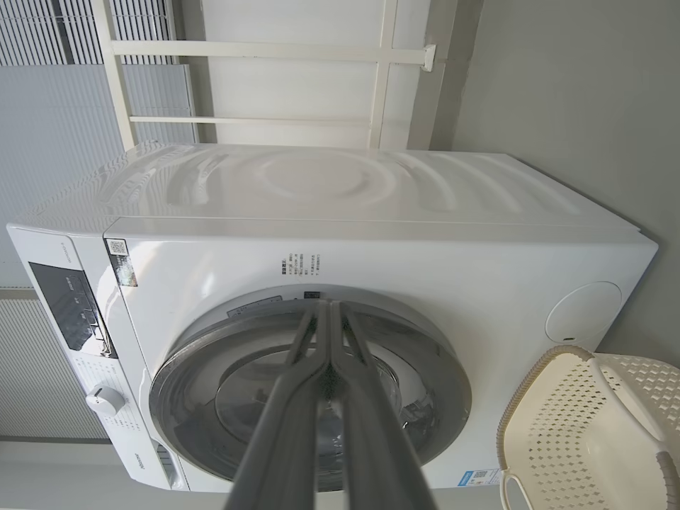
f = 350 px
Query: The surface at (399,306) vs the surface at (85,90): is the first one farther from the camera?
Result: no
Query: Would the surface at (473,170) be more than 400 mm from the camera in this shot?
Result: yes
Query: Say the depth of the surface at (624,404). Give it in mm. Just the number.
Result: 349
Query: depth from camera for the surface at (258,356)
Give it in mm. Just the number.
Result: 440
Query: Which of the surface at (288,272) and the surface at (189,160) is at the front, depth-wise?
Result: surface at (288,272)
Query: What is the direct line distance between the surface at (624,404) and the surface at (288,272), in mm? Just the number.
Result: 371
